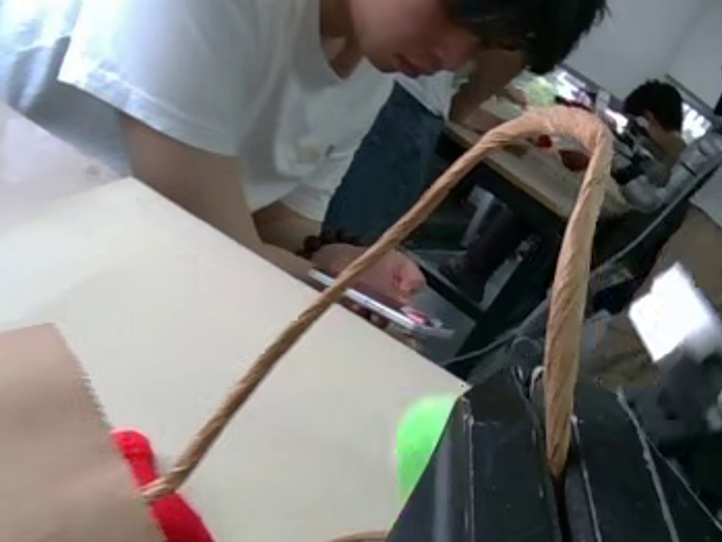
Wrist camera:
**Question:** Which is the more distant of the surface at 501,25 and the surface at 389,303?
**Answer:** the surface at 389,303

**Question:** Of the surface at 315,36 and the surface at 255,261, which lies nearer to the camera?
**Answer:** the surface at 255,261

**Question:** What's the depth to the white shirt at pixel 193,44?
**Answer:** 724 mm

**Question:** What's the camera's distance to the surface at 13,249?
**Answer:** 487 mm

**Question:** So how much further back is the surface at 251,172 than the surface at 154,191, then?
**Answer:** 159 mm

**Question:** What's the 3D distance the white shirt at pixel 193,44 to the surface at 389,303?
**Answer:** 292 mm

